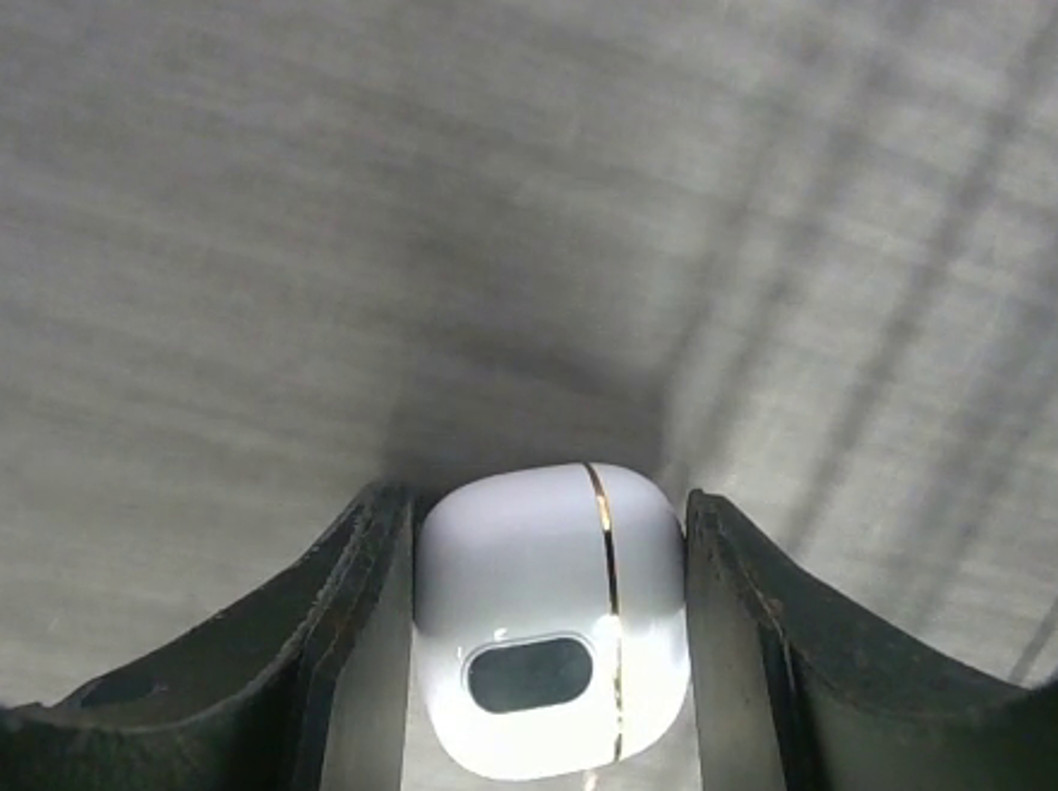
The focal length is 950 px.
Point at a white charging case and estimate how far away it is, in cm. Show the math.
Pixel: (552, 633)
Opposite edges: (543, 469), (556, 773)
Span in pixels = √((556 − 543)² + (773 − 469)²) = 304 px
Actual span ≈ 4.9 cm
Depth = focal length × actual span / span in pixels = 950 × 4.9 / 304 = 15.3 cm
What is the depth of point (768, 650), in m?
0.084
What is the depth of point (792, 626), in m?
0.088
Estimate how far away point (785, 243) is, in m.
0.155
